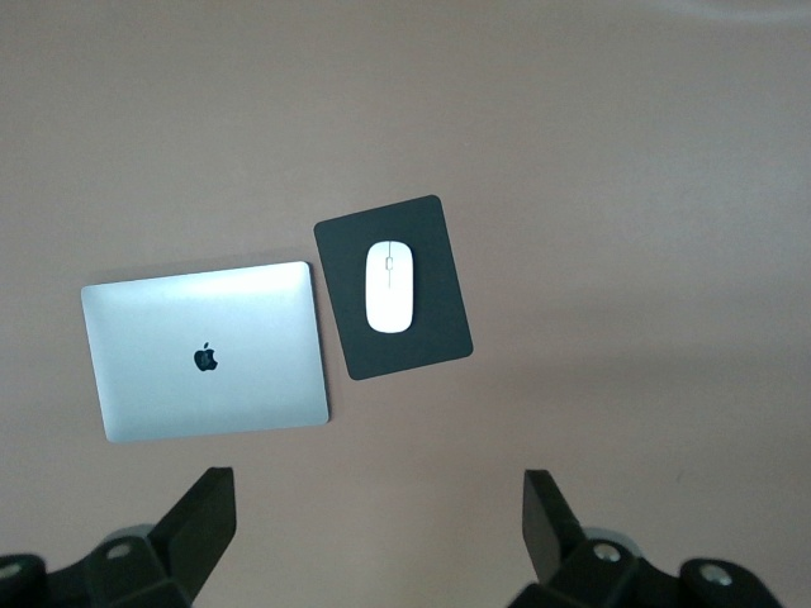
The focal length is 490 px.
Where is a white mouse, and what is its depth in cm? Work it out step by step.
Position in the image: (389, 262)
Edge pixels: (389, 241), (389, 332)
Apparent size = 332 - 241 = 91 px
True size ~ 11.3 cm
Depth = focal length * true size / apparent size = 490 * 11.3 / 91 = 60.8 cm
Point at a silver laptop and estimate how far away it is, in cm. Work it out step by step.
Position in the image: (207, 354)
Edge pixels: (94, 367), (318, 341)
Apparent size = sqrt((318 - 94)**2 + (367 - 341)**2) = 226 px
True size ~ 30.3 cm
Depth = focal length * true size / apparent size = 490 * 30.3 / 226 = 65.7 cm
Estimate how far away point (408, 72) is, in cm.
59.8
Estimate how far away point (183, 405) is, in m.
0.65
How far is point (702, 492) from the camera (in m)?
0.64
